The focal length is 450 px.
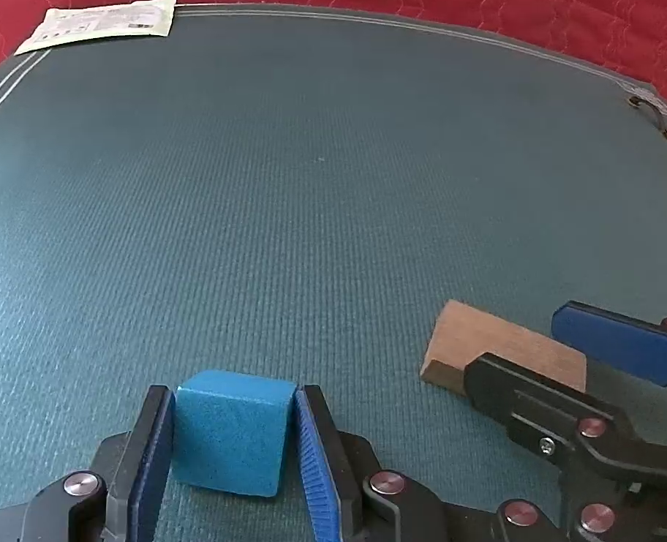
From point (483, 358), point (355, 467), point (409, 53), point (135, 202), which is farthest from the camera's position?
point (409, 53)

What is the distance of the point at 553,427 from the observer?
9.8 centimetres

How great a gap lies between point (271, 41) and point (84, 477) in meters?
0.348

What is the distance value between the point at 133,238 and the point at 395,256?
0.349ft

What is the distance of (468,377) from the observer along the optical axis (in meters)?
0.130

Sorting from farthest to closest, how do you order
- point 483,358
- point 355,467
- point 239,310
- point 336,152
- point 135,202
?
point 336,152, point 135,202, point 239,310, point 483,358, point 355,467

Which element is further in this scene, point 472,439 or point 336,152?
point 336,152

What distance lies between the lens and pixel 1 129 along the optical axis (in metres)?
0.214

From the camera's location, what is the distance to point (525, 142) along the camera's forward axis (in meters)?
0.275

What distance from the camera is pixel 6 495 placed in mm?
93

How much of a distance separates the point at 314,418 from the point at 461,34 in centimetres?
45.6

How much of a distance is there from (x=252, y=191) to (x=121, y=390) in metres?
0.107

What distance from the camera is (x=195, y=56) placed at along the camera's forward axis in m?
0.298

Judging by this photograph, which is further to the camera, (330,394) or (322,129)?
(322,129)

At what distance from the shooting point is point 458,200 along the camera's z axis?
0.711ft

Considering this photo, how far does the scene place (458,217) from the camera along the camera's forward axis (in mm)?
207

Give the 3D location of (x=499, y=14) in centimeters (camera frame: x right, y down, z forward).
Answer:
(21.0, -29.5, 44.6)

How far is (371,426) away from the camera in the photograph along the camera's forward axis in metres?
0.132

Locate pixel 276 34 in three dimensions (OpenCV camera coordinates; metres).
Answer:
(-0.041, -0.202, 0.346)

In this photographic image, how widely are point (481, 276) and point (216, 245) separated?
0.358 feet

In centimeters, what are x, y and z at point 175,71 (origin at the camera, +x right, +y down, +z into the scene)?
(-10.4, -14.1, 27.9)

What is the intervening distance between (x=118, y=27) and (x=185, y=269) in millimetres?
301

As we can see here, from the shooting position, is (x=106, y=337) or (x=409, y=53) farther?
(x=409, y=53)
